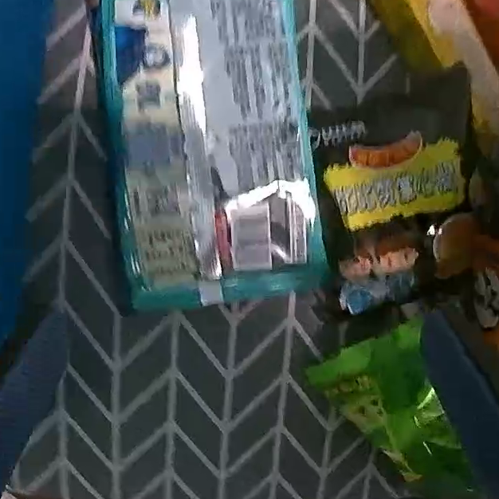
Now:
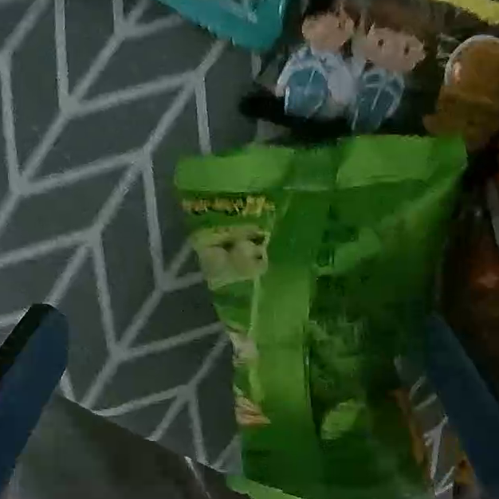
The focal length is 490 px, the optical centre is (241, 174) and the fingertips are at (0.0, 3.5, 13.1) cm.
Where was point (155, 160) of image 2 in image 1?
[292, 373]
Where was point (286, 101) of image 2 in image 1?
[350, 309]
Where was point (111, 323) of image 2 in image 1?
[312, 460]
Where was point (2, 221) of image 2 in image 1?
[225, 447]
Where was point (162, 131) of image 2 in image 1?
[288, 358]
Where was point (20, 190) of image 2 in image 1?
[226, 428]
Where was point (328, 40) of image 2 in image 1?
[358, 275]
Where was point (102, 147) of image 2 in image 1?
[260, 383]
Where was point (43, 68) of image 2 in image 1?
[200, 363]
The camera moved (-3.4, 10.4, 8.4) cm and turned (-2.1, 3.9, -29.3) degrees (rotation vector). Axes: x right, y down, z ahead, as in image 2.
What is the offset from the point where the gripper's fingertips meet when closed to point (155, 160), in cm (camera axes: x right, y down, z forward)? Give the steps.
Match in image 1: (292, 373)
Lens distortion: too large to triangulate
Estimated depth ~ 13.4 cm
Right of the camera = (x - centre x) * depth / focal length = (155 - 241) * 13.4 / 490 = -2.4 cm
Down from the camera = (y - centre y) * depth / focal length = (160 - 174) * 13.4 / 490 = -0.4 cm
Offset = (right, down, depth) - fingertips = (-2.4, -0.4, 13.4) - (0.0, 3.5, 13.1) = (-2.4, -3.9, 0.3) cm
Between the fingers? no
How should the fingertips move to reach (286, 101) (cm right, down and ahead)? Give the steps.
Match in image 1: (350, 309)
Lens distortion: too large to triangulate
Estimated depth ~ 14.3 cm
Right of the camera = (x - centre x) * depth / focal length = (286 - 241) * 14.3 / 490 = 1.3 cm
Down from the camera = (y - centre y) * depth / focal length = (101 - 174) * 14.3 / 490 = -2.1 cm
Offset = (right, down, depth) - fingertips = (1.3, -2.1, 14.3) - (0.0, 3.5, 13.1) = (1.3, -5.6, 1.2) cm
Between the fingers? no
